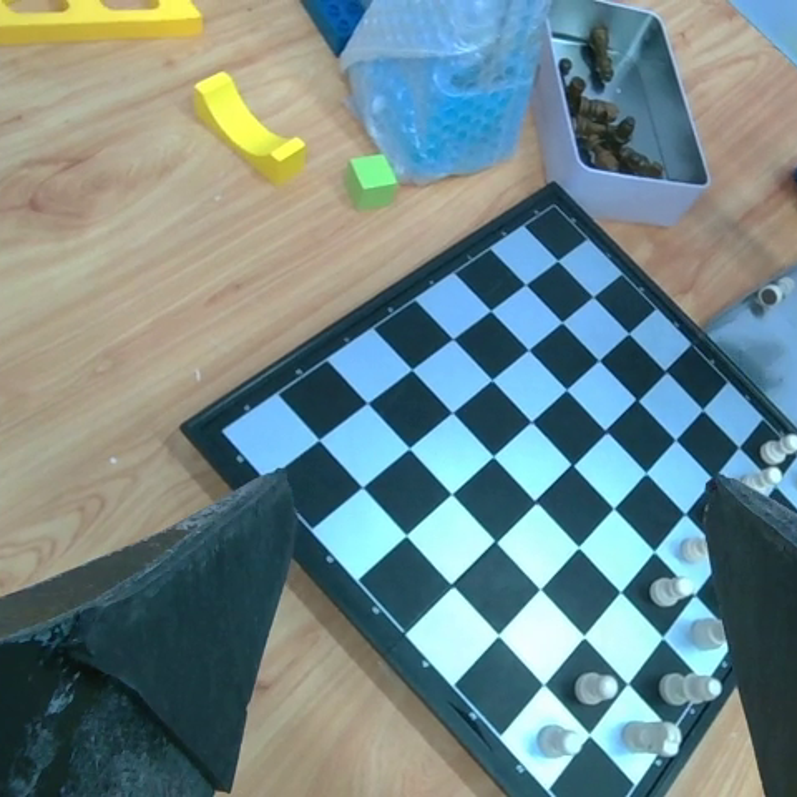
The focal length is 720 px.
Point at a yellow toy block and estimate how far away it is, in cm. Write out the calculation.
Position in the image: (274, 153)
Endpoints: (198, 83), (298, 173)
Size in the image = sqrt((298 - 198)**2 + (173 - 83)**2) = 135 px
Actual size ~ 8.2 cm
Distance from the camera = focal length * actual size / size in the image = 720 * 8.2 / 135 = 43.7 cm
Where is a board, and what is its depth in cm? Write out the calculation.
Position in the image: (500, 427)
Endpoints: (370, 302), (707, 674)
Size in the image = sqrt((707 - 370)**2 + (674 - 302)**2) = 502 px
Actual size ~ 29.7 cm
Distance from the camera = focal length * actual size / size in the image = 720 * 29.7 / 502 = 42.6 cm
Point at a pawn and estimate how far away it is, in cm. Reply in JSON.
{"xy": [671, 590], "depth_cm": 41.4}
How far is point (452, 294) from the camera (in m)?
0.46
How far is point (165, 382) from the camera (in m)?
0.40
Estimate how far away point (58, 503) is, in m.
0.36
